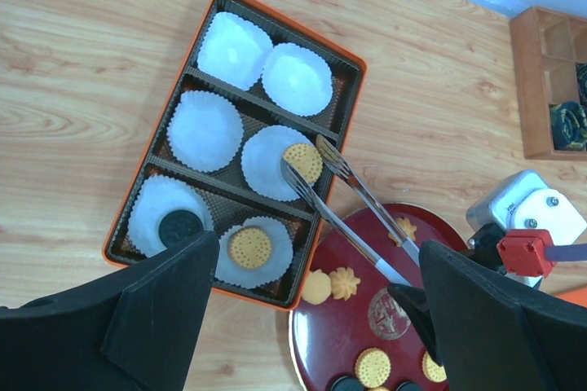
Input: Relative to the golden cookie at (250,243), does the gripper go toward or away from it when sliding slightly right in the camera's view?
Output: away from
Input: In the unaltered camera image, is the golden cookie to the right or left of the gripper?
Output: left
